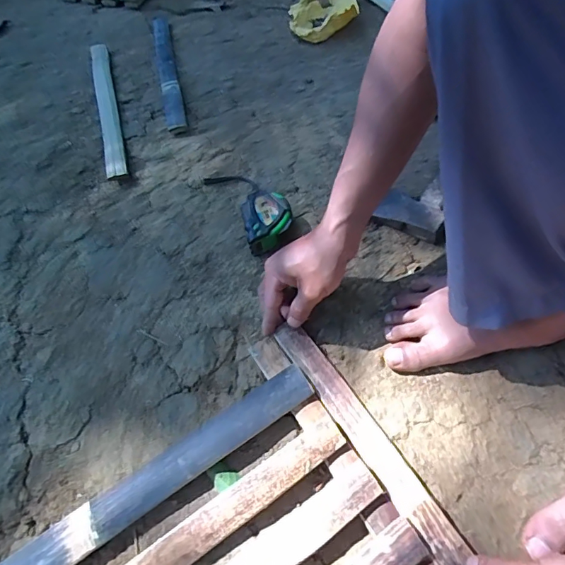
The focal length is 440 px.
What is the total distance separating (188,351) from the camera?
536mm

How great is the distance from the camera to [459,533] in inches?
16.63

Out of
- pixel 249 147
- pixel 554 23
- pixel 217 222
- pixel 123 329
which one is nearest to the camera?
pixel 554 23

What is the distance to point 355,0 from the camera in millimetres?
867

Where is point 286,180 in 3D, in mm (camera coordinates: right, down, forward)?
(7, -155, 653)

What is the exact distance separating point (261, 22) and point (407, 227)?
579mm

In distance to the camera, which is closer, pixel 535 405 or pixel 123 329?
pixel 535 405

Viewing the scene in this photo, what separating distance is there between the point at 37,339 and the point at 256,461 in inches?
11.94

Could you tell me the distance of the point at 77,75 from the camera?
0.800 m

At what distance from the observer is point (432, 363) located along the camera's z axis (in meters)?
0.491

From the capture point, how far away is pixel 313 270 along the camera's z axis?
1.491 ft

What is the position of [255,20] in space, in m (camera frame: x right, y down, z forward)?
(-0.055, -0.546, 0.873)

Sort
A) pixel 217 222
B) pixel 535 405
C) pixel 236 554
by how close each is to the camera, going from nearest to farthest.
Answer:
pixel 236 554 → pixel 535 405 → pixel 217 222

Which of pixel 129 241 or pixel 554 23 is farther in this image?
pixel 129 241

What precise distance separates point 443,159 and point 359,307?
0.912 feet

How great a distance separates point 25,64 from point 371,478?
929 mm

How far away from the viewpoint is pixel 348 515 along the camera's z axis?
425mm

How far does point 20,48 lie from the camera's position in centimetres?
87.1

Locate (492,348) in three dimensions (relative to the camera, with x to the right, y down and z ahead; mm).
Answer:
(227, 68, 483)

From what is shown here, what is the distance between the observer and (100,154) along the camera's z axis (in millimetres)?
695

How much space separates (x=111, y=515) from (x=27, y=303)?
283mm

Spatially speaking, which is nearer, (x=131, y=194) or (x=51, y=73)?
(x=131, y=194)

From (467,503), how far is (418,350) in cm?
15.0
